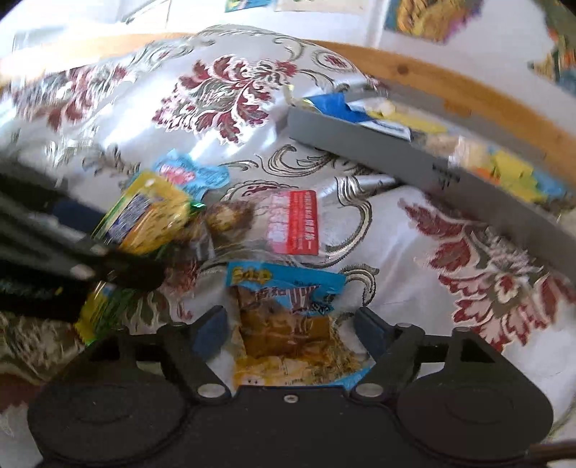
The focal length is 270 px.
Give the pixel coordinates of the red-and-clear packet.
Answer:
(293, 221)

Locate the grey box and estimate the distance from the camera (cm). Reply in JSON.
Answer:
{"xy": [414, 166], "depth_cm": 19.2}

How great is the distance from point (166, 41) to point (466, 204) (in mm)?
526

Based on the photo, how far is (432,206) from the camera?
0.599 ft

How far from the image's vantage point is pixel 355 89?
13.77 inches

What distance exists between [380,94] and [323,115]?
9.15 inches

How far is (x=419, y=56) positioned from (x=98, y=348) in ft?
1.922

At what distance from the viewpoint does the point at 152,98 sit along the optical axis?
0.822 feet

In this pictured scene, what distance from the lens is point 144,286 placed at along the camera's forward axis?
0.396 feet

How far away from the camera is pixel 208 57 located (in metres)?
0.303

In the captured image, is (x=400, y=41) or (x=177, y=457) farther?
(x=400, y=41)

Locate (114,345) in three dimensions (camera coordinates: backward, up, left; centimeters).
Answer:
(-7.1, -3.2, 5.9)

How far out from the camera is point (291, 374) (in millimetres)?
126

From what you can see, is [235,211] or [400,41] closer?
[235,211]

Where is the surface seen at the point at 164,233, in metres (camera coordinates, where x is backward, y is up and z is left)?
(-0.135, 0.008, 0.069)

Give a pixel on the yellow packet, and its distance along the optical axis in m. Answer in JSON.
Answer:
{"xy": [151, 220], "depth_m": 0.134}

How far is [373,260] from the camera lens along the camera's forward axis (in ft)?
0.518

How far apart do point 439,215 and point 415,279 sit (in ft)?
0.201

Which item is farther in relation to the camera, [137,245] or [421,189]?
[421,189]

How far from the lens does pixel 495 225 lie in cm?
16.2
